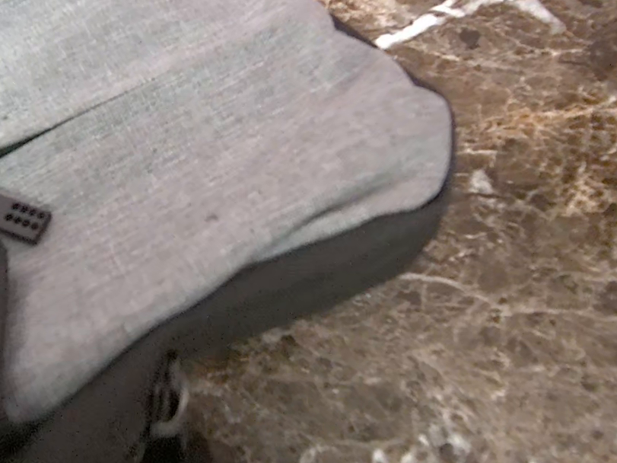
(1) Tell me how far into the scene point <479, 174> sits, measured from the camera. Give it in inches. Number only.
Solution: 7.7
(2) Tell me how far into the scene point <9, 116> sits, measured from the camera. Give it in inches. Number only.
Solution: 4.3
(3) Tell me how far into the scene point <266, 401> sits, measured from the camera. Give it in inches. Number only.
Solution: 6.2
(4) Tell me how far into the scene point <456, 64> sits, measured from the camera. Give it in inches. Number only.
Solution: 8.2
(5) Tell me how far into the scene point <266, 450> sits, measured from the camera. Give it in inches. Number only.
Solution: 6.0
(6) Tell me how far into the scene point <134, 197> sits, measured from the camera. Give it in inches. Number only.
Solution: 4.2
